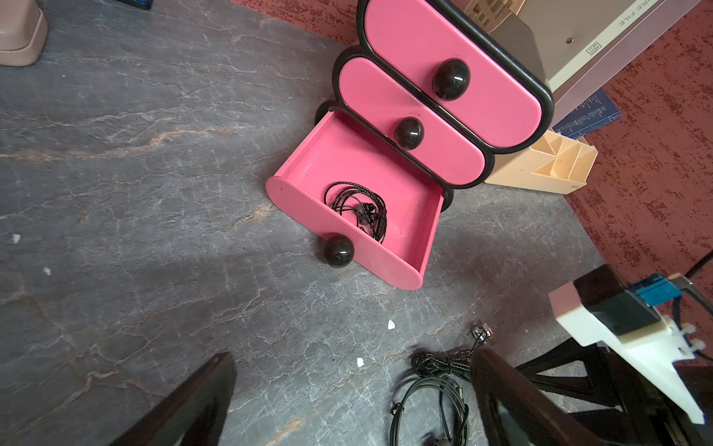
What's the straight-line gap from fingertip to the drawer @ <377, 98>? About 23.6 centimetres.
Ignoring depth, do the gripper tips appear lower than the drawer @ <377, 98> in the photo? Yes.
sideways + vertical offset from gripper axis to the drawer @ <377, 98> 2.5 centimetres to the right, 7.7 centimetres up.
